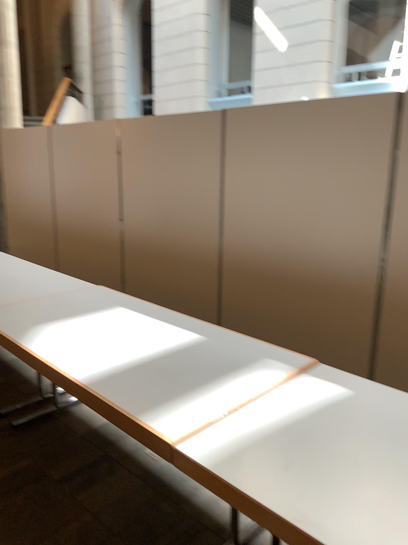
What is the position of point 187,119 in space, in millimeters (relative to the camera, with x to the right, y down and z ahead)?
(-125, -1139, 3502)

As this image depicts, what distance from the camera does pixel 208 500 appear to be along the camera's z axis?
2.11 meters

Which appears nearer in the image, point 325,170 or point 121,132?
point 325,170

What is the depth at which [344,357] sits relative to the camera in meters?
2.85

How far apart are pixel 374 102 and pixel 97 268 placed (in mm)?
3080

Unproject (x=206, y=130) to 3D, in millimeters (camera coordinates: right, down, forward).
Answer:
(22, -1018, 3373)

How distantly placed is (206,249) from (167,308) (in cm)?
67

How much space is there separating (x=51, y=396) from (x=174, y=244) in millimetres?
1505

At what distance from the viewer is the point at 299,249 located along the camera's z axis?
2.96m

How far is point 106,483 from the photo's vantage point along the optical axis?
2.25 meters

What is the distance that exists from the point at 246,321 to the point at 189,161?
131 cm

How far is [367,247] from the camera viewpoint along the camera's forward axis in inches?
104

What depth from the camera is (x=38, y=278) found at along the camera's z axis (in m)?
3.24

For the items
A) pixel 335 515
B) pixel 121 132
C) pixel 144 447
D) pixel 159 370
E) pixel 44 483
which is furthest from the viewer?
pixel 121 132

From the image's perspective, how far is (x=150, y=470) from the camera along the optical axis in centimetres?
231

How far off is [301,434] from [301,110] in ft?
6.72

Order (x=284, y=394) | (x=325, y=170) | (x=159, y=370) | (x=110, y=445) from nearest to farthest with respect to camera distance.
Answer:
(x=284, y=394) < (x=159, y=370) < (x=110, y=445) < (x=325, y=170)

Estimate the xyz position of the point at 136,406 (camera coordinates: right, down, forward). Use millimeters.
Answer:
(-232, 483, 1562)

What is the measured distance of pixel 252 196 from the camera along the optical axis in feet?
10.4

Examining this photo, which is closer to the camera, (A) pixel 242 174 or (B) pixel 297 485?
(B) pixel 297 485

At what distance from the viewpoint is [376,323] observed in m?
2.68

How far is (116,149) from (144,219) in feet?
2.36
